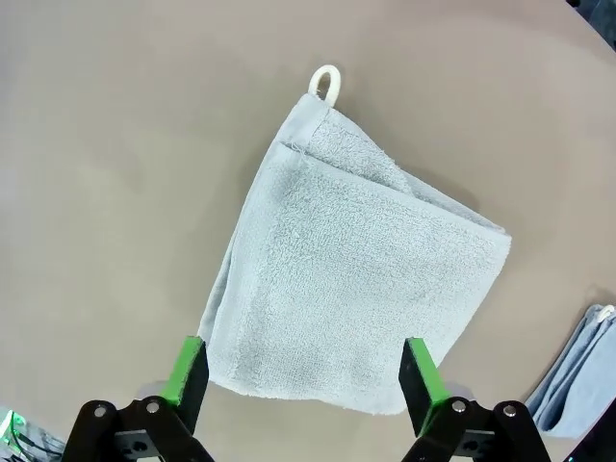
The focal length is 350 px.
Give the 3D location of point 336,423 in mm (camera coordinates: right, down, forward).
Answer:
(24, 165, 282)

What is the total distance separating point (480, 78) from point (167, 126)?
0.205m

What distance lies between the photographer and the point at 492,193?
22.4 cm

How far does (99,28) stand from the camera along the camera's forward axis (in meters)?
0.168

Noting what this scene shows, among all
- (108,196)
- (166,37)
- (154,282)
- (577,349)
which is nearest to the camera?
(166,37)

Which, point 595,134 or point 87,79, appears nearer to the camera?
point 87,79

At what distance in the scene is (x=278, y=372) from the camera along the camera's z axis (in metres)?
0.226

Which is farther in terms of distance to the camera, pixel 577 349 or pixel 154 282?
pixel 577 349

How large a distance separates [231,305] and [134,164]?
110 mm

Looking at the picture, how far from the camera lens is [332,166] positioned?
0.617ft

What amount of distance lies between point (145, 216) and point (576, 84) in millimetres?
339

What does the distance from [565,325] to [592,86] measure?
22.7 centimetres

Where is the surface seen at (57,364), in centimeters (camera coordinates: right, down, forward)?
(-23.2, 11.5, 24.6)

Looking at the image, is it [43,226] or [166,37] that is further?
[43,226]

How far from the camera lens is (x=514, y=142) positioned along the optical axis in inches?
8.37

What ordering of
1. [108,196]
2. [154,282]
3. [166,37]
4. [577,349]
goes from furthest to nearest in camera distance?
[577,349]
[154,282]
[108,196]
[166,37]

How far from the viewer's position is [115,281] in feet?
0.737

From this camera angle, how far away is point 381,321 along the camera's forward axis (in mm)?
219

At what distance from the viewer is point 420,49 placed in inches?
7.47

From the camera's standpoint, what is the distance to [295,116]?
185 mm

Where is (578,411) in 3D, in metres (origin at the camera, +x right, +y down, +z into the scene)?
(0.329, 0.210, 0.293)

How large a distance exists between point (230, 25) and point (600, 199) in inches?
12.84

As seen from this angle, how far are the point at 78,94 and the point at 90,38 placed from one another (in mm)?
39
